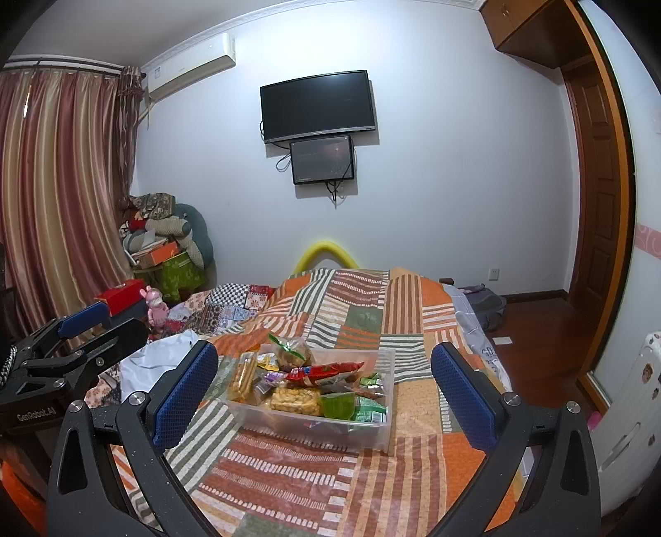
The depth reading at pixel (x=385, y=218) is 1.63 m.
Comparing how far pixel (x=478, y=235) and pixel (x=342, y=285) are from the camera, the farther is pixel (x=478, y=235).
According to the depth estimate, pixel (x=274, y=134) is 1.48 m from the camera.
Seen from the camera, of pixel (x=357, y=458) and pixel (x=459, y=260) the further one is pixel (x=459, y=260).
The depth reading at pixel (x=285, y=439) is 0.33 m.
